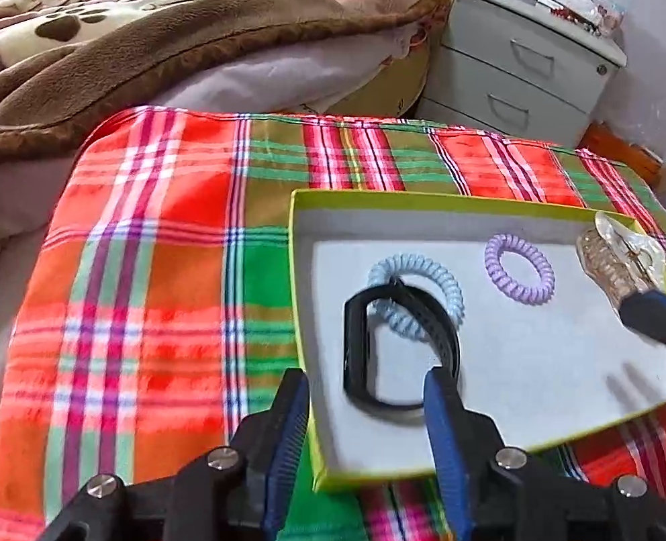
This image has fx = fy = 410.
* **the tray seen at (304, 241) to point (319, 319) straight line:** 0.05 meters
* **the tray seen at (304, 241)-point (439, 350) closer to camera:** point (439, 350)
* **point (399, 128) depth:** 0.33 meters
* **camera-to-point (68, 194) distance:** 0.23 meters
* **Distance (point (68, 194), point (169, 296)):** 0.12 meters
* **point (258, 62) depth beyond point (319, 319):** 0.24 meters
* **point (31, 174) distance from lens:** 0.29 meters
* **depth to point (169, 296):** 0.20 meters
